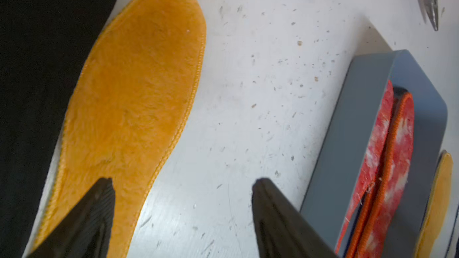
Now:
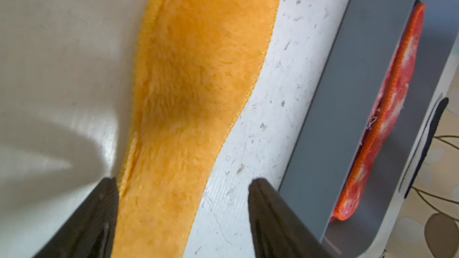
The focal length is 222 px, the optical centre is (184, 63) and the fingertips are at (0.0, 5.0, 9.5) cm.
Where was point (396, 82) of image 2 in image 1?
[392, 155]
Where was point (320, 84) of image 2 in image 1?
[322, 148]
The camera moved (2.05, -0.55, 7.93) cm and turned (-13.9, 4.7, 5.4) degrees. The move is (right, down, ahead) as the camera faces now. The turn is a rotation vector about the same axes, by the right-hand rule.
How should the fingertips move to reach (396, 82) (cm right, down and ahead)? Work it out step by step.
Same point in image 1: (392, 155)
Lens distortion: small
Without the rotation = (392, 155) rotated by (13.9, -4.7, -5.4) degrees = (355, 76)
Shift in x = 355 - 396 = -41 px
Pixels from centre = 355 - 184 = 171 px
Depth = (focal length * move right - pixels from centre * move ahead) / shift = (222 * 2.05 - 171 * 7.93) / (-41) = (455.1 - 1356.03) / (-41) = -900.93 / (-41) = 22.0 cm
Right of the camera: about 21.0 cm
Down from the camera: about 1.7 cm
From the fingertips = (right, down, depth) - fingertips = (21.0, 1.7, 22.0) - (0.0, 5.0, 9.5) = (21.0, -3.3, 12.5) cm
Between the fingers? no
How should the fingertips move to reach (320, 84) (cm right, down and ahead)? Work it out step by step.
Same point in image 1: (322, 148)
Lens distortion: small
Without the rotation = (322, 148) rotated by (13.9, -4.7, -5.4) degrees = (296, 77)
Shift in x = 296 - 320 = -24 px
Pixels from centre = 296 - 184 = 112 px
Depth = (focal length * move right - pixels from centre * move ahead) / shift = (222 * 2.05 - 112 * 7.93) / (-24) = (455.1 - 888.16) / (-24) = -433.06 / (-24) = 18.0 cm
Right of the camera = (x - centre x) * depth / focal length = (320 - 184) * 18.0 / 222 = 11.0 cm
Down from the camera = (y - centre y) * depth / focal length = (84 - 63) * 18.0 / 222 = 1.7 cm
From the fingertips = (right, down, depth) - fingertips = (11.0, 1.7, 18.0) - (0.0, 5.0, 9.5) = (11.0, -3.3, 8.5) cm
Between the fingers? no
